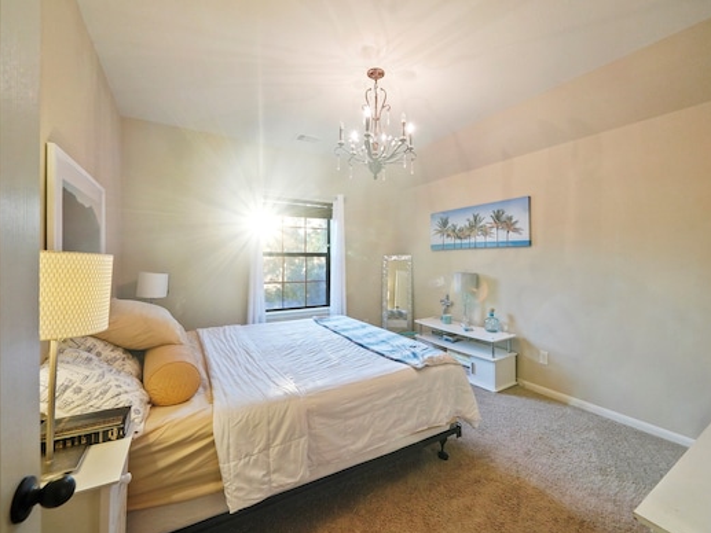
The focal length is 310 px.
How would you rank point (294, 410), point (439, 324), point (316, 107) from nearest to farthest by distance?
point (294, 410) < point (316, 107) < point (439, 324)

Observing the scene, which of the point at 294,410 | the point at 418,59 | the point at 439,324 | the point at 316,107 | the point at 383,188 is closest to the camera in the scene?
the point at 294,410

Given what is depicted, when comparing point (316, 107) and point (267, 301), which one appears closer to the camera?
point (316, 107)

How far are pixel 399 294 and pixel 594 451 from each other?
9.41 feet

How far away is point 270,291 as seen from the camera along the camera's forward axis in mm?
4103

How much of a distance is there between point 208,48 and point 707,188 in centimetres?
358

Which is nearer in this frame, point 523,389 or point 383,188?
point 523,389

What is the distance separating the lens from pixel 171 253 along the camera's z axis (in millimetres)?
3443

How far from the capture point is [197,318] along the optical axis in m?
3.57

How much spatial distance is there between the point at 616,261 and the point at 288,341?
2.88m

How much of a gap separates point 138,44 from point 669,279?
4.13 meters

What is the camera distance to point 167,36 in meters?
1.98

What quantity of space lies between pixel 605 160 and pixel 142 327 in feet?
11.9

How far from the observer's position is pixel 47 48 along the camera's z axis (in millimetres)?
1377

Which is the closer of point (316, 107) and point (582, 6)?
point (582, 6)

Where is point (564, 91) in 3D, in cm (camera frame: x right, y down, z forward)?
(166, -138, 228)

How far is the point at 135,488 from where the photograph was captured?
134 cm

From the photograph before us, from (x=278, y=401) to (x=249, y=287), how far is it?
241cm

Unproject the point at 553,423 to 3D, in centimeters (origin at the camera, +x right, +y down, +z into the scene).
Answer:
(165, 130, 246)

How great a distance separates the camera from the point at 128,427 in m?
1.24

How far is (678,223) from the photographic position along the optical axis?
2.13m

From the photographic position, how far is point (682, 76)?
1865 mm

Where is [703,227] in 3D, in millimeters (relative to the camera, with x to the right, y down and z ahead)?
(2487, -280, 2024)
